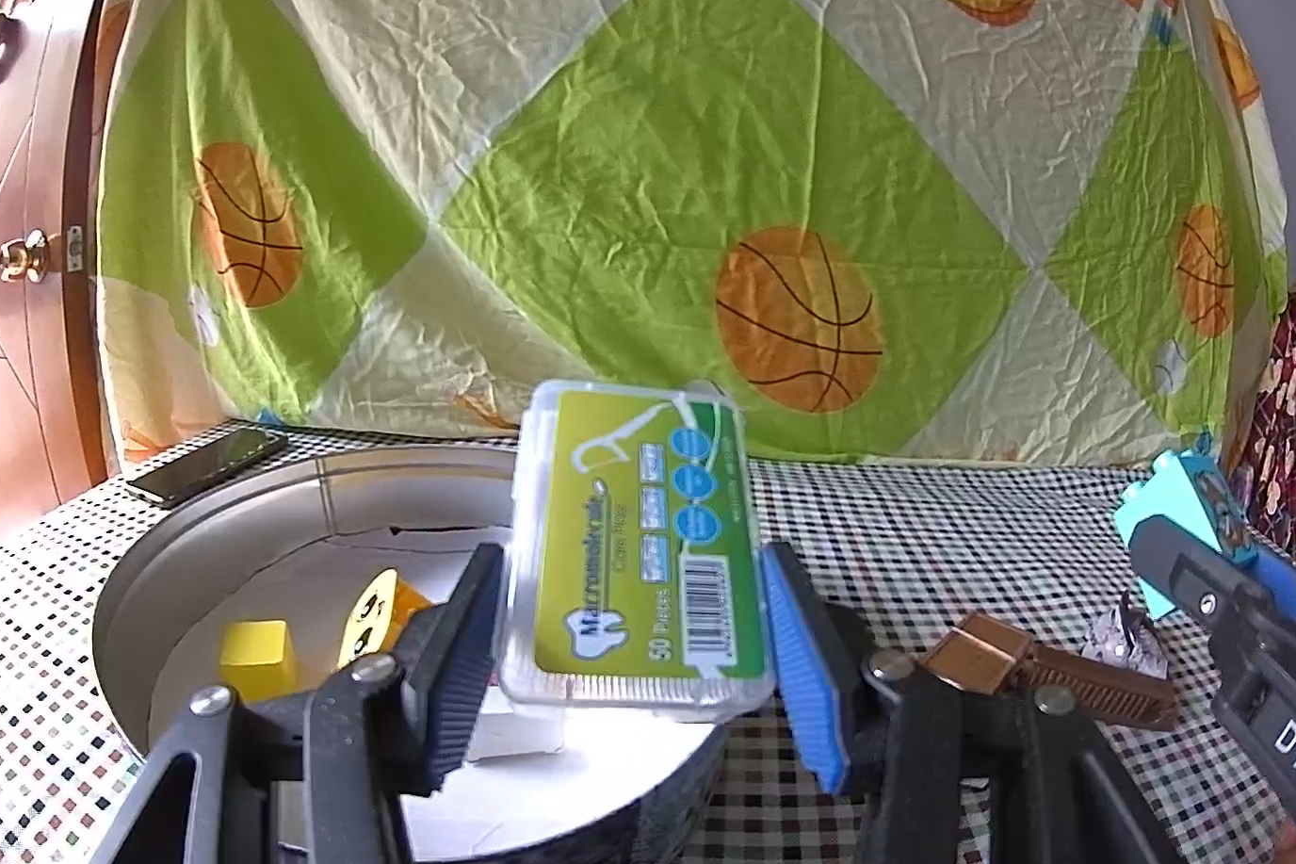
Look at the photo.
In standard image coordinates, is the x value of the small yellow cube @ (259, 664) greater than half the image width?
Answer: no
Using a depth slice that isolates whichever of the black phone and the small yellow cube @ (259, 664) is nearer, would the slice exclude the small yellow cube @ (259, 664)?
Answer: no
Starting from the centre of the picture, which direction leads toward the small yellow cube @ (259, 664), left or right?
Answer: left
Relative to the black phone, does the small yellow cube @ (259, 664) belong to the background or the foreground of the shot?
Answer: the foreground
